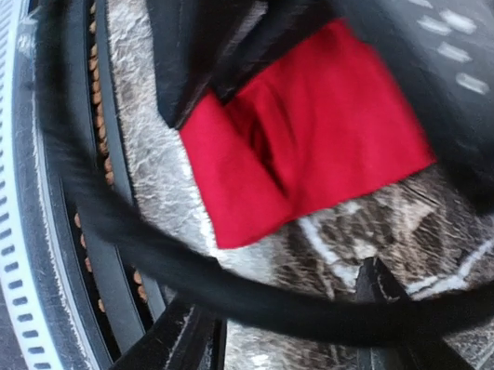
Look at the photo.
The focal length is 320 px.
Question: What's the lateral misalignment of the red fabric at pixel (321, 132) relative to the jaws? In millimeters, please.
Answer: 12 millimeters right

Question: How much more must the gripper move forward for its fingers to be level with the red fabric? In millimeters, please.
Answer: 74 millimeters

